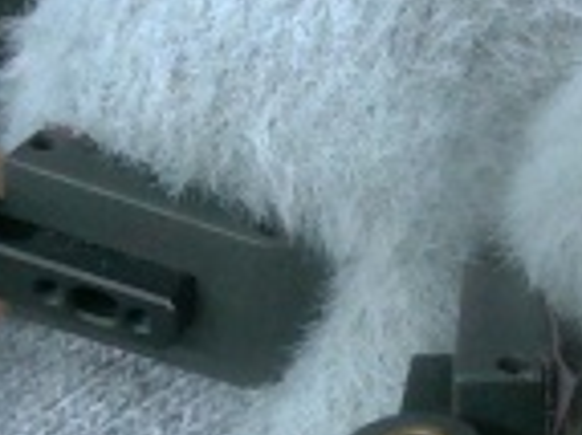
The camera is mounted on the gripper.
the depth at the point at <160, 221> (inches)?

4.5 inches

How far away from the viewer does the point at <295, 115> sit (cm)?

11.6 centimeters

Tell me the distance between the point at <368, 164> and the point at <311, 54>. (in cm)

1.5 centimeters

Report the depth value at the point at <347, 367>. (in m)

0.125 meters

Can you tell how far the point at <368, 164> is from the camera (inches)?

4.5 inches

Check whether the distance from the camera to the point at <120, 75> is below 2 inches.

nope

